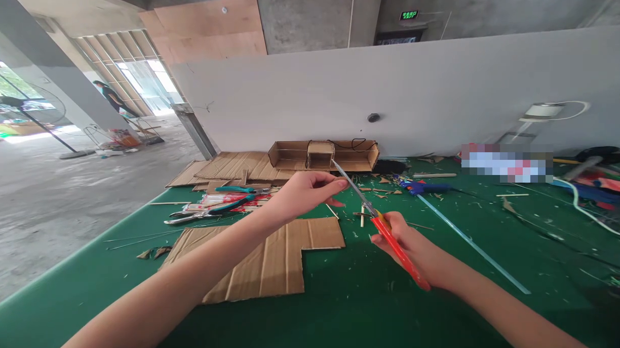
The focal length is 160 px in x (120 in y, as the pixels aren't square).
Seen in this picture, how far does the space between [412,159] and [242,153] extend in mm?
637

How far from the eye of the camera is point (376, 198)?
0.41 metres

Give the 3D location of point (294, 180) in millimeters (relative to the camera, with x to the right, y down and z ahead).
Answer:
(-21, 11, 211)

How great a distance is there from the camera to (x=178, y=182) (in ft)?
1.63

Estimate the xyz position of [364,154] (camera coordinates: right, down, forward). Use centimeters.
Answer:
(18.6, -8.7, 54.8)

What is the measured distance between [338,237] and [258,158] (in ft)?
1.38

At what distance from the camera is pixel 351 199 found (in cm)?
41.1

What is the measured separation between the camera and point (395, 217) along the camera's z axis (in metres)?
0.25

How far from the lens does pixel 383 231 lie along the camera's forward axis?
0.687 ft

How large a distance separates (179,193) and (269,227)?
44.6 centimetres

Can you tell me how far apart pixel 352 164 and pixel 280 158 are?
234 millimetres

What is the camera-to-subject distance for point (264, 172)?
1.632 ft

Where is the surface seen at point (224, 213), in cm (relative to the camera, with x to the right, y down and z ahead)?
(-20.3, 12.4, 37.2)

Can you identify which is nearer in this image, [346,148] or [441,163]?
[346,148]

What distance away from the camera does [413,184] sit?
1.399 feet

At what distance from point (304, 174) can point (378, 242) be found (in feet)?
0.49

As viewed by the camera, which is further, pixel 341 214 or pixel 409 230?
pixel 341 214

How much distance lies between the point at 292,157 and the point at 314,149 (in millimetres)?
104

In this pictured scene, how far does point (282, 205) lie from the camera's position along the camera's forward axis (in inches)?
7.48

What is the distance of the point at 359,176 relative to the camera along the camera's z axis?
50.8cm

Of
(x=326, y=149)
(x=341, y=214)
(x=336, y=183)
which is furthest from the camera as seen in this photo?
(x=326, y=149)

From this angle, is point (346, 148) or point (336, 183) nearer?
point (336, 183)

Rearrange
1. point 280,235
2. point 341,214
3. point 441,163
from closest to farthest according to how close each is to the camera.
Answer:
point 280,235, point 341,214, point 441,163
